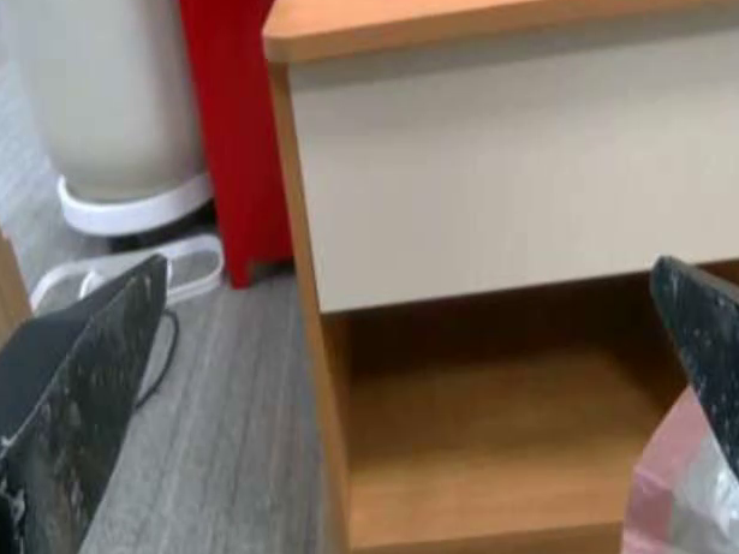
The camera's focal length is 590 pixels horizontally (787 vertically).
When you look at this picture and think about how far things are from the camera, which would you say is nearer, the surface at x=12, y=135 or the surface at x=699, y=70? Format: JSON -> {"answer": "surface at x=699, y=70"}
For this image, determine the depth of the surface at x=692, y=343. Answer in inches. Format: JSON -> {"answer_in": 4.4}
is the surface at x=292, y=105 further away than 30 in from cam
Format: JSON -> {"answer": false}
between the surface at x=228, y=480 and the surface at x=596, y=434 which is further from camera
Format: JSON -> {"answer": "surface at x=228, y=480"}
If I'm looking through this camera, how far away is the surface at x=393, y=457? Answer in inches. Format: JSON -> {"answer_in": 24.7}
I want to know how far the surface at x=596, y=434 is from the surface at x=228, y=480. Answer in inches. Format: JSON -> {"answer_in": 16.8}
